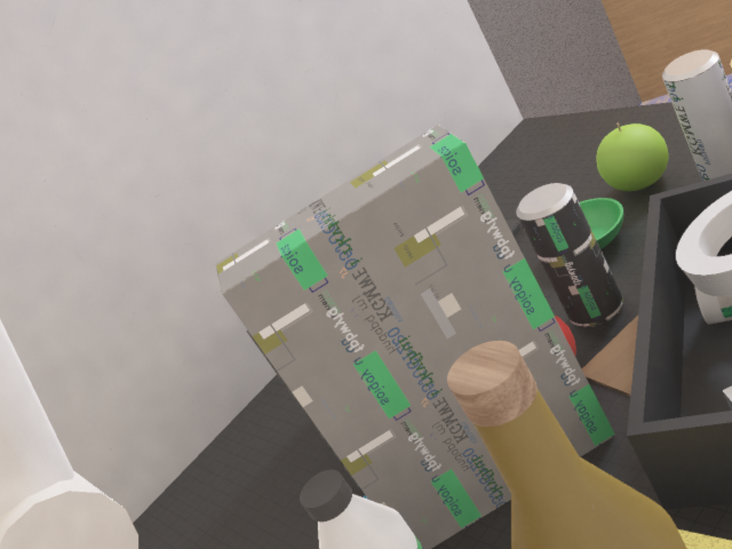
Q: Compute the depth of the can @ (570, 254) in camera coordinates. (in inches) Digits only.
A: 30.8
Q: Compute the depth of the spot at pixel (22, 26) in camera coordinates. (in inches) Digits only.
A: 33.6
Q: Compute the depth of the box @ (398, 327) in camera coordinates. (in inches) Digits only.
A: 24.4
Q: Compute the depth of the spot at pixel (400, 203) in camera coordinates. (in inches) Digits only.
A: 23.1
